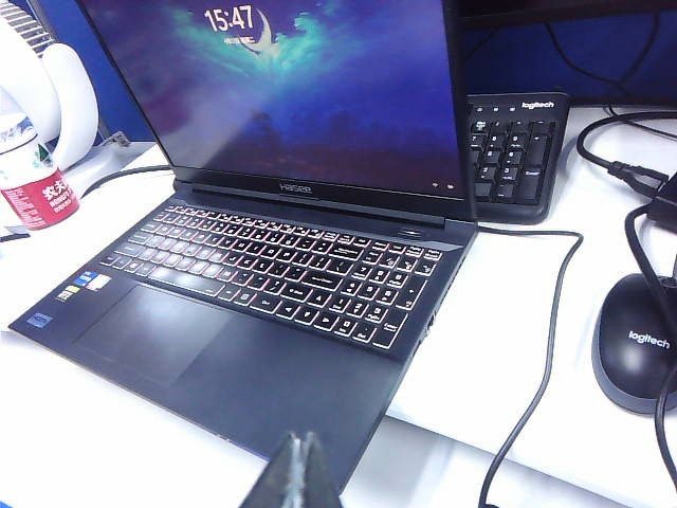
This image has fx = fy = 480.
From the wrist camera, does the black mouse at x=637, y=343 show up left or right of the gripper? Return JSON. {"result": "right"}
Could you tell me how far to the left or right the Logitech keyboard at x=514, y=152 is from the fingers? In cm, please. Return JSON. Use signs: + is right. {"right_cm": 15.8}
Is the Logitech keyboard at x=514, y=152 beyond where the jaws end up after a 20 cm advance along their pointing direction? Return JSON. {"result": true}
